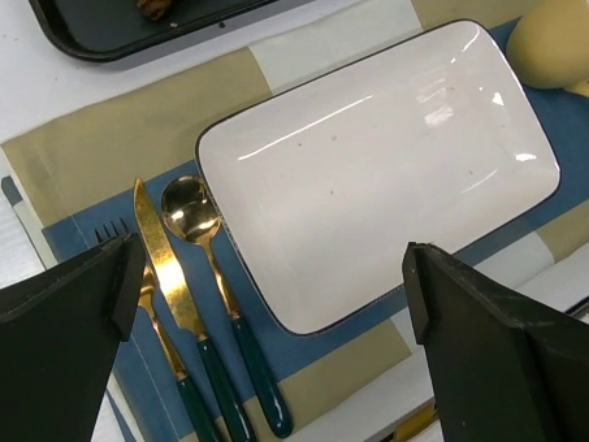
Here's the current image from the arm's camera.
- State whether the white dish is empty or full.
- empty
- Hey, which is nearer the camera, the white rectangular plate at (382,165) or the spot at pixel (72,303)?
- the spot at pixel (72,303)
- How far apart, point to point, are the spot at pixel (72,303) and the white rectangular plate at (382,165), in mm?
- 295 millimetres
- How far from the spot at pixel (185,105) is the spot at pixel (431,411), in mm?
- 281 millimetres
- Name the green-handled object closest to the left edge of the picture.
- a fork
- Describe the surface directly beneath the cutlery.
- a blue, tan and white cloth or mat
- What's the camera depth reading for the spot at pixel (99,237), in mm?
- 331 millimetres
